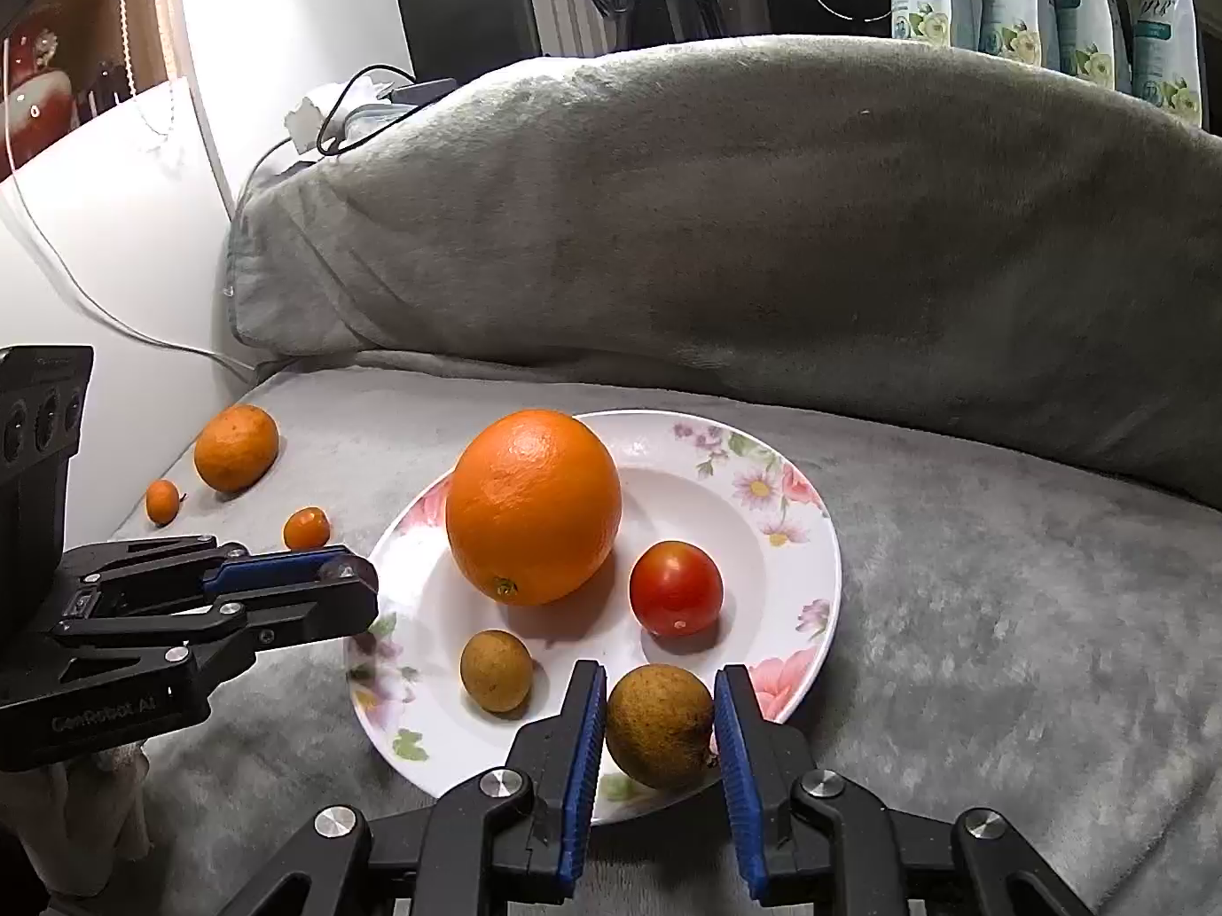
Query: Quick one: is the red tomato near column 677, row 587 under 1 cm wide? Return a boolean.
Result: false
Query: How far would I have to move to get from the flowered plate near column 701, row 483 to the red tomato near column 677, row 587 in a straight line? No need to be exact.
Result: approx. 6 cm
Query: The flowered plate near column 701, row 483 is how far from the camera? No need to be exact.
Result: approx. 22 cm
